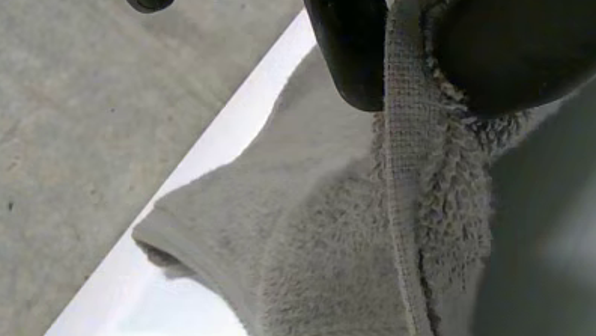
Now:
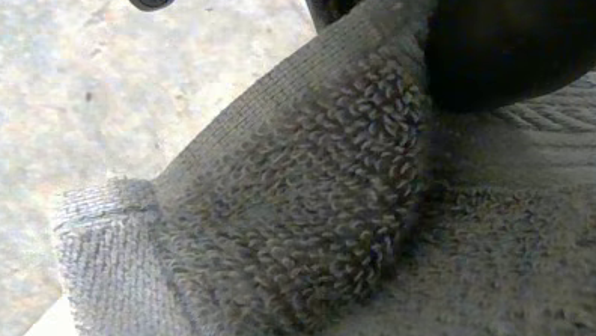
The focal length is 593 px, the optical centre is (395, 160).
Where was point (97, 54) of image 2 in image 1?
[12, 168]
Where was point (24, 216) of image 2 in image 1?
out of view
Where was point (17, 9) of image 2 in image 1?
out of view
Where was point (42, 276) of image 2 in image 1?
out of view
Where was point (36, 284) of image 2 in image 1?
out of view
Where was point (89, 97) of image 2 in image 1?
[10, 206]
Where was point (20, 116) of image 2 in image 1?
out of view
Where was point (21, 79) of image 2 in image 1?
out of view
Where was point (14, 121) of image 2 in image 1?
out of view
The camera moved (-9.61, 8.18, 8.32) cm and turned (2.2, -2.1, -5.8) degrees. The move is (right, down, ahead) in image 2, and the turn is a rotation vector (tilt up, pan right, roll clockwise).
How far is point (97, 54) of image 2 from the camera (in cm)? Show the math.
Same point in image 1: (12, 168)
Lens distortion: small
Corrected for the turn = (12, 168) rotated by (-2.2, 2.1, 5.8) degrees = (42, 154)
Disparity in y = 154 - 54 = 100 px
Pixels from centre = 154 - 160 = -6 px
Depth = (focal length * move down - pixels from centre * move ahead) / disparity = (593 * 8.18 - (-6) * 8.32) / 100 = (4850.74 - (-49.92)) / 100 = 4900.66 / 100 = 49.0 cm
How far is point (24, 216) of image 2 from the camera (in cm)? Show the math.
Same point in image 1: out of view, so can't triangulate
Depth by eye ≈ 46.7 cm
